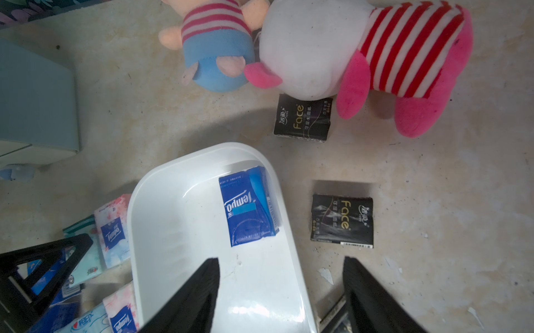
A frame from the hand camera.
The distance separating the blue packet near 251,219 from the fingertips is 0.105 m.
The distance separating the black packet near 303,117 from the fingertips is 0.157 m.
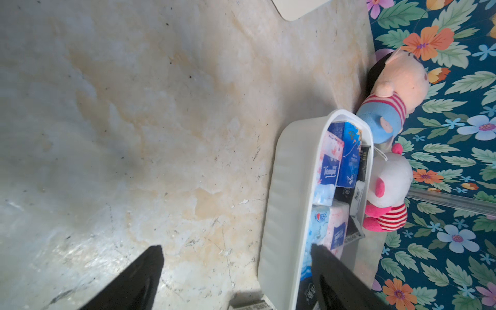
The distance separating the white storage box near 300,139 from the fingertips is 0.125 m.
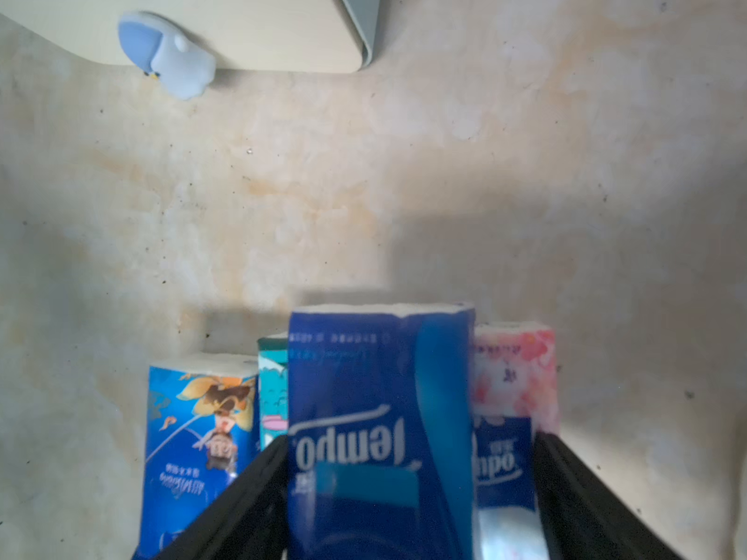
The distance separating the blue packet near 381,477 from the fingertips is 0.028 m.
